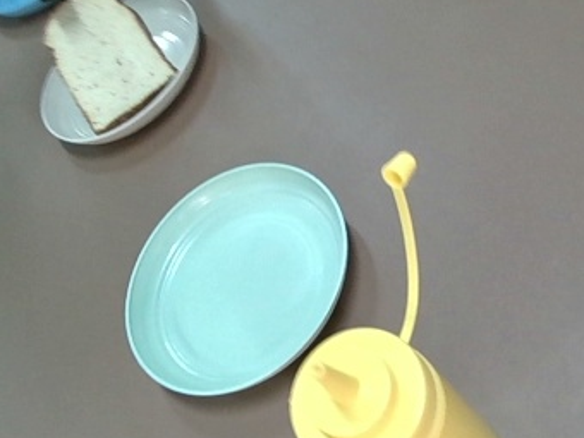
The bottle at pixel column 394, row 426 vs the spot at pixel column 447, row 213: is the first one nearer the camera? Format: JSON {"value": true}
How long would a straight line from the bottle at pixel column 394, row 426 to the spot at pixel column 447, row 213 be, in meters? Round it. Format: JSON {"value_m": 0.26}
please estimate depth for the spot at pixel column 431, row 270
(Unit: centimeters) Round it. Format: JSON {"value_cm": 47}
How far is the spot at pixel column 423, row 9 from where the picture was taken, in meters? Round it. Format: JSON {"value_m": 0.61}
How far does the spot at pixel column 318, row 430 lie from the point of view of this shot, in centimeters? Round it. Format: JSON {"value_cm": 26}
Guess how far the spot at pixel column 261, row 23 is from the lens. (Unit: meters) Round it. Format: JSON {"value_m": 0.71}
